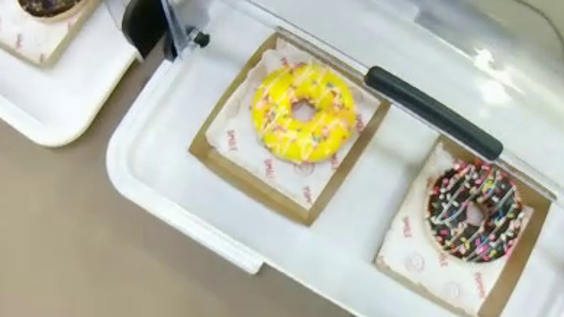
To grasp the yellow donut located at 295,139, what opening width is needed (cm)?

9.2 centimetres

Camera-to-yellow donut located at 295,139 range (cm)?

45.2 centimetres

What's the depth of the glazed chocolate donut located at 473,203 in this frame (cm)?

47.4 centimetres

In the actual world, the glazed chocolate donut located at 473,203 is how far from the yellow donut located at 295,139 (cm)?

17.0 centimetres

